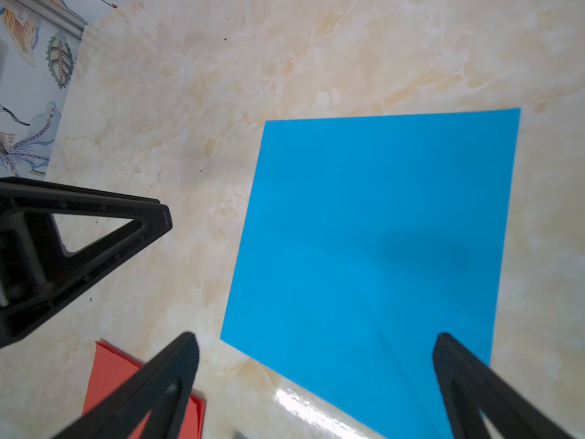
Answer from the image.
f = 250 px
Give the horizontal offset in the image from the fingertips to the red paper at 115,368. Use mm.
225 millimetres left to line up with the red paper at 115,368.
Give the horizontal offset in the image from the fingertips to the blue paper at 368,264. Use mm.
34 millimetres right to line up with the blue paper at 368,264.
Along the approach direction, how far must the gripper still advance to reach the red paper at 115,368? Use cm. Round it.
That'd be 11 centimetres.
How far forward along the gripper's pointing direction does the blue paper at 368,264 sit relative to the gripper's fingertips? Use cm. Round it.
That'd be 7 centimetres.
